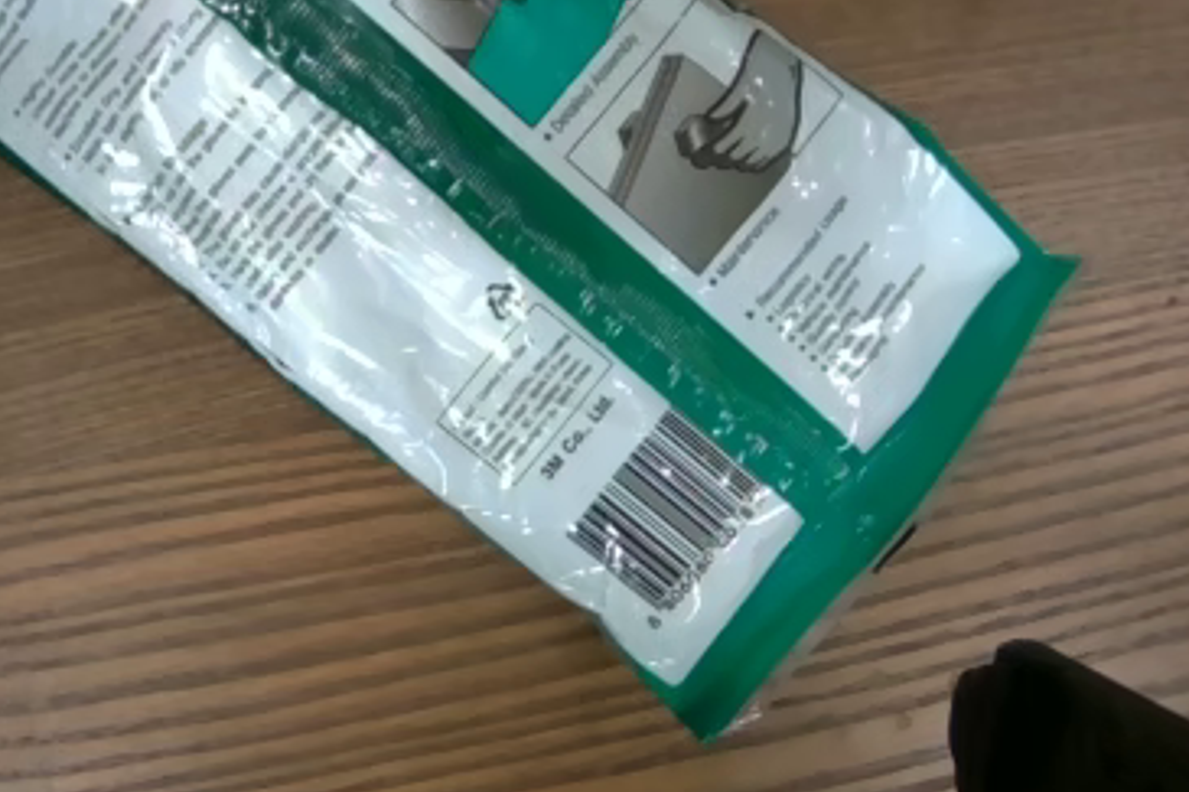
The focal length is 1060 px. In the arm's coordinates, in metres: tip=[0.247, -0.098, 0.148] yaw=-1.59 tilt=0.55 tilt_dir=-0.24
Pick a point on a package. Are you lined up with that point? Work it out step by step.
Package: at (640, 281)
Spot straight below the gripper: (385, 512)
Gap right in the picture ≈ 0.051 m
Gap up in the picture ≈ 0.052 m
Picture right, in the arm's axes = (cos(yaw), sin(yaw)) = (cos(-1.59), sin(-1.59)) = (-0.019, -1.000)
Picture up, in the arm's axes = (-sin(yaw), cos(yaw)) = (1.000, -0.019)
Move = gap right × picture right + gap up × picture up = 0.051 × (-0.019, -1.000) + 0.052 × (1.000, -0.019) = (0.051, -0.052) m
Goal = tip + move = (0.247, -0.098) + (0.051, -0.052) = (0.298, -0.150) m
Distance to move = √(0.051² + (-0.052)²) = 0.073 m
Lined up (within 0.02 m)? 0.073 ≥ 0.02, so no
